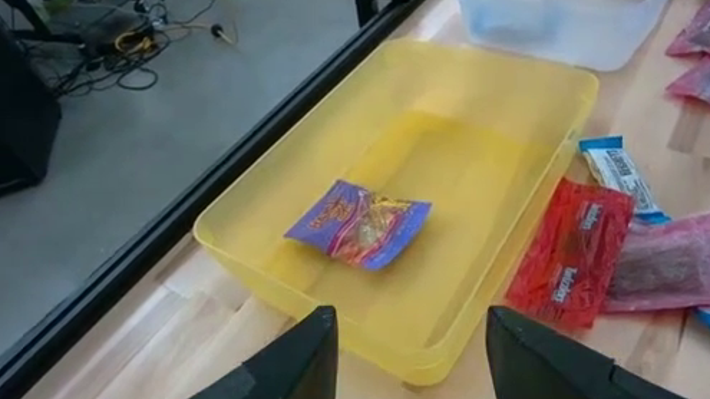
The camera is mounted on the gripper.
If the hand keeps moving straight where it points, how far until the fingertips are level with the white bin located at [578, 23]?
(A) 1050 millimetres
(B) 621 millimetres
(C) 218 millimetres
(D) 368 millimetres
D
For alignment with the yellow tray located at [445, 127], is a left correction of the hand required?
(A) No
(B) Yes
A
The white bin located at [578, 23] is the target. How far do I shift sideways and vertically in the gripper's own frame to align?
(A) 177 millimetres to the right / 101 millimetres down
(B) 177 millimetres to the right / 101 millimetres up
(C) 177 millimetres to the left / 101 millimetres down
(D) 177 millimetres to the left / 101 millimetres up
B
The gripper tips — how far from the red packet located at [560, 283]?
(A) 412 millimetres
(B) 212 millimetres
B
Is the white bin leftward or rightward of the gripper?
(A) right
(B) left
A
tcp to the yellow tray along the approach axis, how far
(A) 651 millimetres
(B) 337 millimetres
B
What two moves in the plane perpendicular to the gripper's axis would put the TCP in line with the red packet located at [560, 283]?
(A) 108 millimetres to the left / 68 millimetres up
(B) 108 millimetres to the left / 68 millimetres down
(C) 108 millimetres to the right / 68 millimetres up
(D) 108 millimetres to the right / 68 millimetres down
D
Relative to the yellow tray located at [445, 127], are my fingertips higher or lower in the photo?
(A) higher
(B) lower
B
